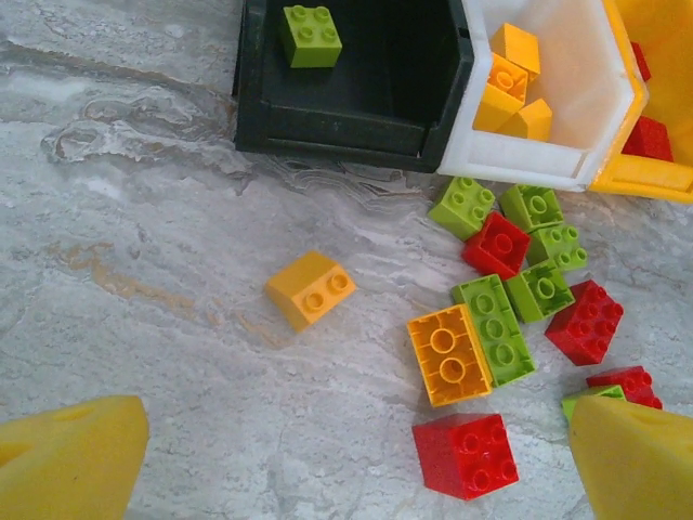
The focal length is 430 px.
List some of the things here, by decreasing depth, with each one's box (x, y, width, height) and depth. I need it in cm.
red toy brick: [631, 42, 20, 39], 37.4 cm
red toy brick: [623, 116, 51, 45], 33.7 cm
orange toy brick: [489, 23, 51, 58], 31.7 cm
black plastic bin: [234, 0, 239, 172], 29.9 cm
white plastic bin: [439, 0, 196, 191], 29.3 cm
green toy brick: [499, 185, 65, 48], 28.9 cm
green toy brick: [527, 224, 61, 48], 28.7 cm
orange toy brick: [473, 53, 55, 79], 27.8 cm
red toy brick: [461, 212, 70, 69], 27.3 cm
green toy brick: [428, 178, 67, 62], 27.0 cm
red toy brick: [546, 281, 78, 85], 26.8 cm
red toy brick: [586, 366, 77, 44], 26.5 cm
green toy brick: [504, 260, 71, 63], 26.5 cm
green toy brick: [279, 5, 63, 63], 26.4 cm
green toy brick: [452, 274, 84, 113], 25.7 cm
orange toy brick: [407, 304, 85, 102], 22.6 cm
orange toy brick: [265, 251, 91, 81], 20.6 cm
red toy brick: [413, 414, 106, 86], 19.6 cm

